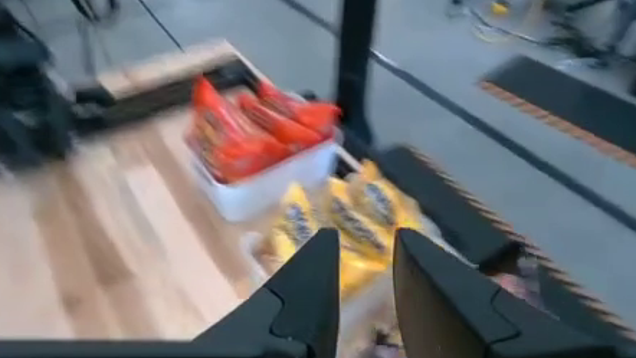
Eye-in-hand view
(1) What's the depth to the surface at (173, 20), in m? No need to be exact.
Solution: 2.8 m
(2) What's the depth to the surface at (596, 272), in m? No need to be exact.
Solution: 1.6 m
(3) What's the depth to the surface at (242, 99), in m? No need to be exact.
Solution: 0.7 m
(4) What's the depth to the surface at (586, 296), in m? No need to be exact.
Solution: 1.5 m
